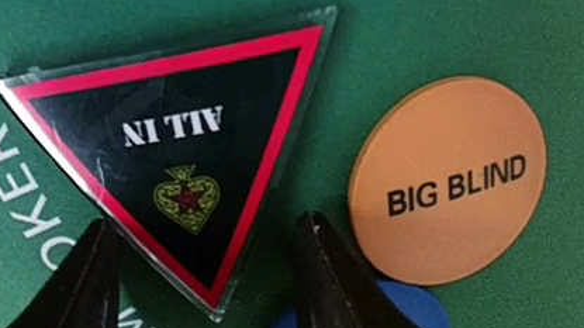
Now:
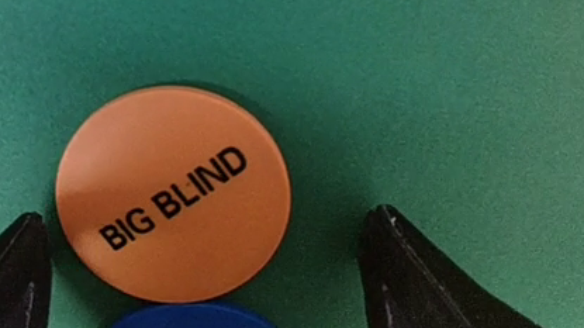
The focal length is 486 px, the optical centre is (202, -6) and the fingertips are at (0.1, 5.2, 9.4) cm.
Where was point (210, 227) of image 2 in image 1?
[473, 219]
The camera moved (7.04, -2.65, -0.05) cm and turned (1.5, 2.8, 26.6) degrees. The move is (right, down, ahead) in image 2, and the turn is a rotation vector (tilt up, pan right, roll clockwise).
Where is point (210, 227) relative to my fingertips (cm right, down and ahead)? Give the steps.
Match in image 1: (473, 219)
Lens distortion: too large to triangulate
Depth ≈ 9.1 cm
Right of the camera ≈ 0.2 cm
Down from the camera ≈ 4.7 cm
From the fingertips = (right, down, depth) − fingertips = (0.2, 4.7, 9.1) − (0.1, 5.2, 9.4) = (0.1, -0.5, -0.3) cm
Between the fingers? yes
